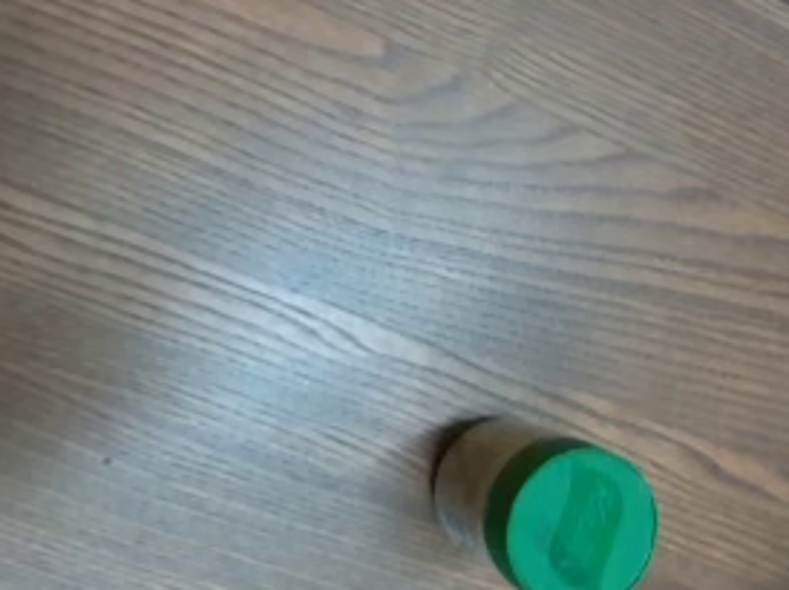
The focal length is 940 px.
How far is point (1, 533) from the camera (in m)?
0.400
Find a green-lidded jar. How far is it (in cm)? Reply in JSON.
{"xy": [542, 499], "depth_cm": 36.0}
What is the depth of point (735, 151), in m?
0.467
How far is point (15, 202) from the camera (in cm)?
39.4
